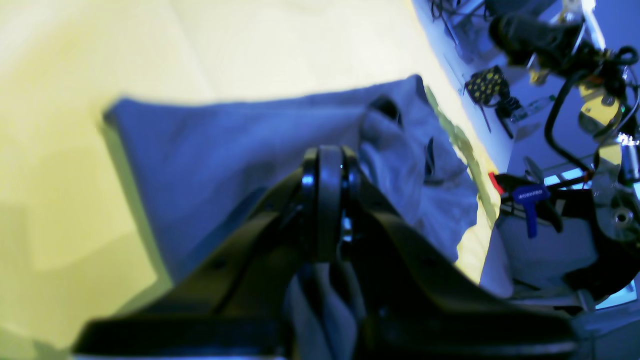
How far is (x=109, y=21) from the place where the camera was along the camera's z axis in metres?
0.133

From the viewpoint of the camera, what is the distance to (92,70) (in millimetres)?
121

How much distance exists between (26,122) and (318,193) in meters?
0.115

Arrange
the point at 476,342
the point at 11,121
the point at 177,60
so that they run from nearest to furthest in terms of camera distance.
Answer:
the point at 476,342, the point at 11,121, the point at 177,60

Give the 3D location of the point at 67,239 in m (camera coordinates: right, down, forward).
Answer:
(-0.097, 0.021, 0.101)

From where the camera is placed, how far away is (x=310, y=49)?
0.254 meters

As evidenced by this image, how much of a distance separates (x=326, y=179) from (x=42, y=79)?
0.122 metres

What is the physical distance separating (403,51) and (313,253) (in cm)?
43.9

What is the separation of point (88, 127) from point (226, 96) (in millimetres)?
72

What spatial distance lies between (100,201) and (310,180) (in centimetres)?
8.8

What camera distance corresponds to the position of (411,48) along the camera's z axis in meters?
0.484

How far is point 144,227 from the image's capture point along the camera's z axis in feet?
0.390

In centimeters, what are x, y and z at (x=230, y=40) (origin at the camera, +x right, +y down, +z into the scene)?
(-6.5, -9.7, 18.5)

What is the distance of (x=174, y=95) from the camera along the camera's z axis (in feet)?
0.470

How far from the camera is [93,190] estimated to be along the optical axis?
0.111m

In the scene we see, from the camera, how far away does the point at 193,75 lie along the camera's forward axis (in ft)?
0.509

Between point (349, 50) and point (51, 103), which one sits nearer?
point (51, 103)

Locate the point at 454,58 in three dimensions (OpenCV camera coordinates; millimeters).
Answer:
(374, -359, 782)

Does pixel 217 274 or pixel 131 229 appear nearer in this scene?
pixel 217 274

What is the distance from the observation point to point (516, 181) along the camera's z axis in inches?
23.99

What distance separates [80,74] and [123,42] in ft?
0.093

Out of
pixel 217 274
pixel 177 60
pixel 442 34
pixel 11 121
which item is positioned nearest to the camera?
pixel 217 274
